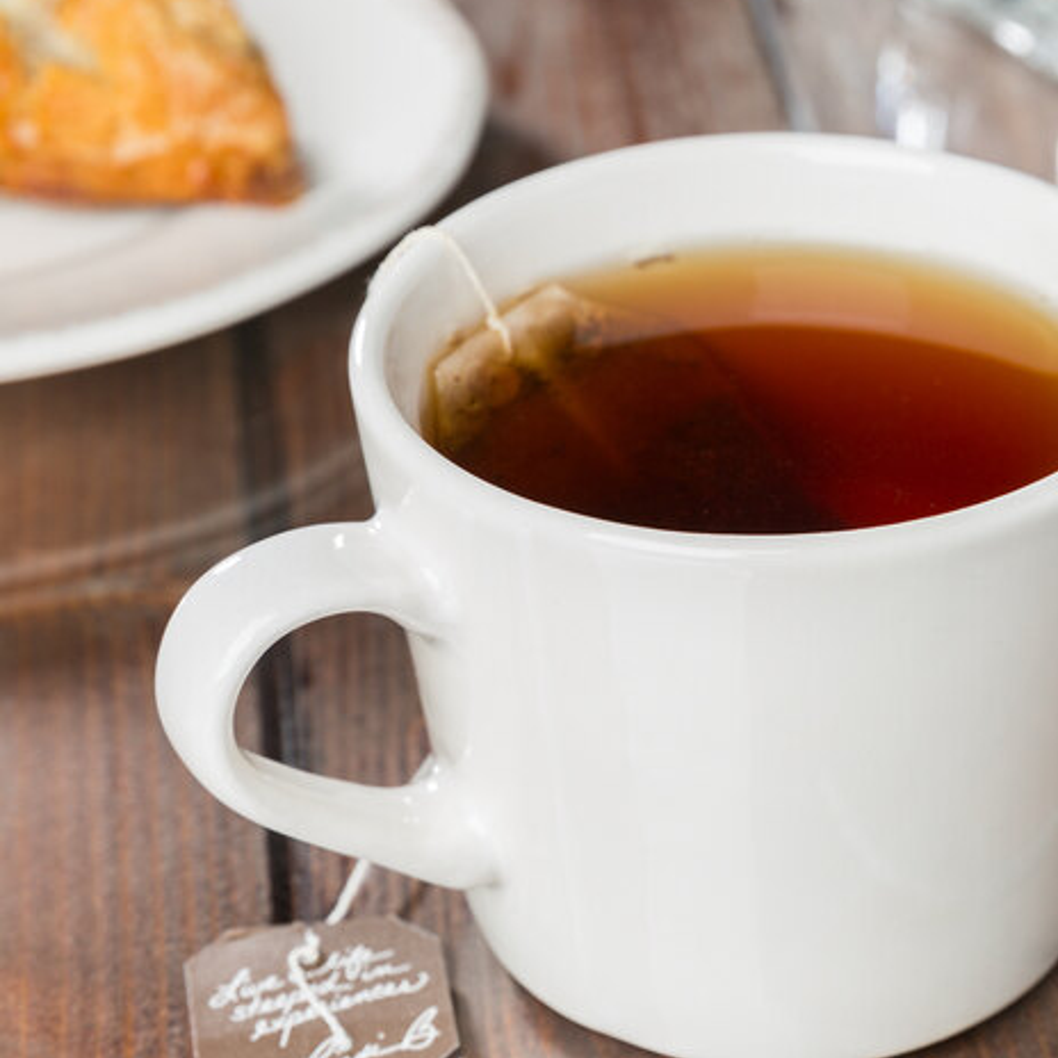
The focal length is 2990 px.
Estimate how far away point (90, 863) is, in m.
0.358
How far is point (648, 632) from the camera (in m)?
0.292
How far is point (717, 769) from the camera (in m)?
0.300
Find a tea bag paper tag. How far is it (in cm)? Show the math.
Pixel: (320, 1008)
Edges: (190, 1020), (450, 997)
Apparent span = √((450 − 190)² + (1020 − 997)²) = 261 px
True span ≈ 2.9 cm
Depth = focal length × true span / apparent span = 2990 × 2.9 / 261 = 33.2 cm
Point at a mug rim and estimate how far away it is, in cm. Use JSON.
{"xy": [705, 543], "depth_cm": 28.7}
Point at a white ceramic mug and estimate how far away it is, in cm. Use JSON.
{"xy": [733, 673], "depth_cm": 29.2}
